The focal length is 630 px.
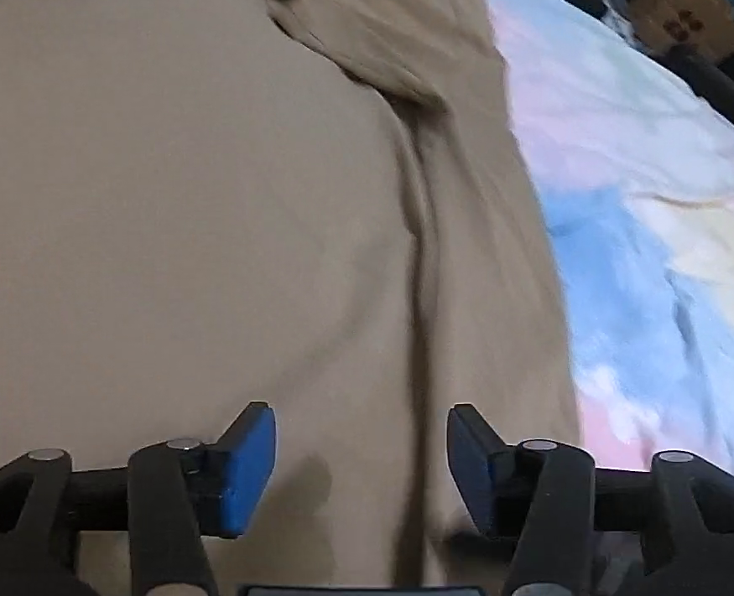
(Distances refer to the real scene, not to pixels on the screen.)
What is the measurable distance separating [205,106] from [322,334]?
0.470 feet

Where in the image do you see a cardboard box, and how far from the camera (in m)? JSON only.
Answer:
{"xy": [684, 16], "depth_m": 1.604}

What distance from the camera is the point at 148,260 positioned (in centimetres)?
25.8

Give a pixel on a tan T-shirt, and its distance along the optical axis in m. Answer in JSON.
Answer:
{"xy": [156, 188], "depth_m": 0.279}

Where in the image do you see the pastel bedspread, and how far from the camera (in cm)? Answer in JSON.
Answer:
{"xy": [693, 221], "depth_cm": 64.5}

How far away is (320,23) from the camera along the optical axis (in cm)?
42.5

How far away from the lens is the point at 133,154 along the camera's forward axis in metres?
0.281

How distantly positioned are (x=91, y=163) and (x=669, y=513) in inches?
10.57

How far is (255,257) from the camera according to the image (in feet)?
0.941

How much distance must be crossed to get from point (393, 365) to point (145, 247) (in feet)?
0.411

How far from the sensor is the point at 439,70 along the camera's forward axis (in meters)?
0.471

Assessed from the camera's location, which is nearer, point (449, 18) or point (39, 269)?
point (39, 269)

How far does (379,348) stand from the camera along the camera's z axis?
295 mm

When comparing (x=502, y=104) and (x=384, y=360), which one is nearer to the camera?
(x=384, y=360)

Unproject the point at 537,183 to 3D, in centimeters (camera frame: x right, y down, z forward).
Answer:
(13.7, -9.1, 48.4)

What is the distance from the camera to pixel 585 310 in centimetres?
41.7

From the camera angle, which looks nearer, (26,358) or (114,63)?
(26,358)

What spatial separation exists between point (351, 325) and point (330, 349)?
0.061ft

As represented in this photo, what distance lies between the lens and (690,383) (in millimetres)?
441

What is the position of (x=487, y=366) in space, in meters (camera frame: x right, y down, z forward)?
(0.062, 0.036, 0.318)
